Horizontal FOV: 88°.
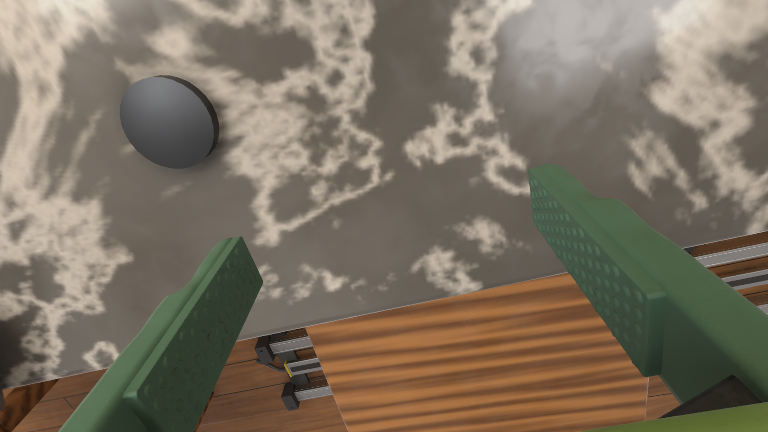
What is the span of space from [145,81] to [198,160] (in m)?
0.052

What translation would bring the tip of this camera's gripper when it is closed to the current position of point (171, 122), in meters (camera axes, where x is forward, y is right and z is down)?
(0.092, -0.128, -0.061)

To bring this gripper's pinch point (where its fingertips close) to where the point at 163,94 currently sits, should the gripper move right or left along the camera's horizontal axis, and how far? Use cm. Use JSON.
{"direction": "left", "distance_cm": 12.9}

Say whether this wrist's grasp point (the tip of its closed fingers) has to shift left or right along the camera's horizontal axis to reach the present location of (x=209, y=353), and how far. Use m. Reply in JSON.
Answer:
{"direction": "left", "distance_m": 0.050}

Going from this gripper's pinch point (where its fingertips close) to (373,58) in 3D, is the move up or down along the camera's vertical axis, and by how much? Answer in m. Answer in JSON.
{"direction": "up", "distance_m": 0.097}

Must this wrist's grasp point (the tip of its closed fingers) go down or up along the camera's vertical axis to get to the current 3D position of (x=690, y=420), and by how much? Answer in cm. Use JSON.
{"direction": "down", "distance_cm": 1.6}

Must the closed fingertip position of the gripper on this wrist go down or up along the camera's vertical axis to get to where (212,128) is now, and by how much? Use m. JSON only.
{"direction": "up", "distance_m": 0.058}

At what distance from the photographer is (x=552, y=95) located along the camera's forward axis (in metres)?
0.242

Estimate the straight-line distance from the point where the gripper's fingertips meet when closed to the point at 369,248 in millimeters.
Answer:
146

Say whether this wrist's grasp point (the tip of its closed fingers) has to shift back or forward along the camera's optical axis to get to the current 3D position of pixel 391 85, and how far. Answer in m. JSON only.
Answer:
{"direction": "forward", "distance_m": 0.094}

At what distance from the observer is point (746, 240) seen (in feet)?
3.652

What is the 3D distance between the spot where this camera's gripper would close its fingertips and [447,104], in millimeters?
129

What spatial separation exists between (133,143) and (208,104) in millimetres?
54

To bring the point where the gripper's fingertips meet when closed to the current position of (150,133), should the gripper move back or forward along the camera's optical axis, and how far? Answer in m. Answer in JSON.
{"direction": "forward", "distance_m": 0.095}

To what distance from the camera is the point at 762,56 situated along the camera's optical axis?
0.231m

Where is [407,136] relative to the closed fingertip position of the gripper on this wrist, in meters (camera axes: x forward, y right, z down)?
(0.108, 0.014, -0.056)

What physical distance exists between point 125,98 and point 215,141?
0.054 metres

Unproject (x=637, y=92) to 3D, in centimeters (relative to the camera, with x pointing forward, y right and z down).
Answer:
(24.1, 15.3, -7.5)

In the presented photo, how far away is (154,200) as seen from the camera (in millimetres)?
275

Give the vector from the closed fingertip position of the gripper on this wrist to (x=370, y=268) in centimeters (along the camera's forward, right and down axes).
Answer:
(15.2, -1.1, 3.4)
